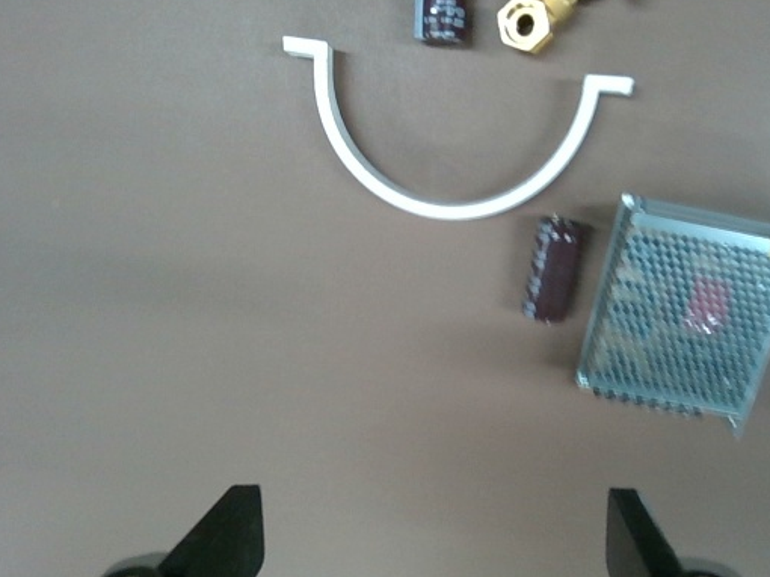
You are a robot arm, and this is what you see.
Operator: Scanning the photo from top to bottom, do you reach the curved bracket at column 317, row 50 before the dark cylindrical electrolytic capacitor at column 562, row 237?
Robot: Yes.
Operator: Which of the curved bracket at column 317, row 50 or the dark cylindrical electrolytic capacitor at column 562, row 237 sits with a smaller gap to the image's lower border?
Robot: The dark cylindrical electrolytic capacitor.
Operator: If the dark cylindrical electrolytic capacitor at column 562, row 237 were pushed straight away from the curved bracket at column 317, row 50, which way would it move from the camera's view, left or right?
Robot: Right.
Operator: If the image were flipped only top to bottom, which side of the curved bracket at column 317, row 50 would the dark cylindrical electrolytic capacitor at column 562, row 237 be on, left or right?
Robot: Right.
